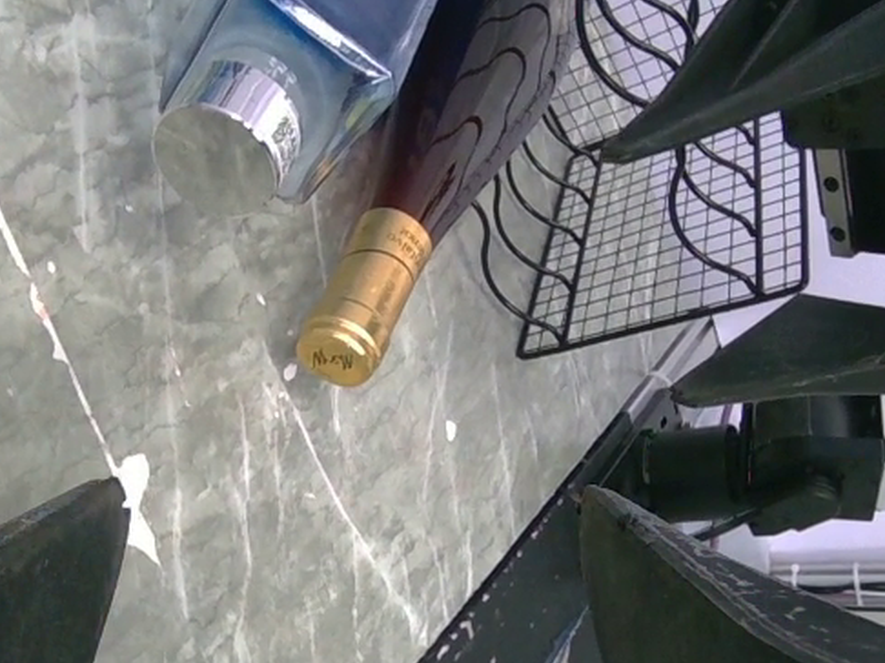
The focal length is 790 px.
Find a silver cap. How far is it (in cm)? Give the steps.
Pixel: (226, 135)
Opposite edges: (188, 199), (271, 79)
Size in the image = √((271 − 188)² + (199 − 79)²) = 146 px
Real size ≈ 3.8 cm
Distance = focal length × real size / size in the image = 790 × 3.8 / 146 = 20.6 cm
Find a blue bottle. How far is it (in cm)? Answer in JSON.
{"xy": [290, 59], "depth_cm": 20.8}
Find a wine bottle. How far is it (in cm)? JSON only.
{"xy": [488, 66], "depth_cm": 32.6}
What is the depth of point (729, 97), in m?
0.220
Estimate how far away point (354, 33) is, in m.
0.211
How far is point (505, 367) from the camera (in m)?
0.426
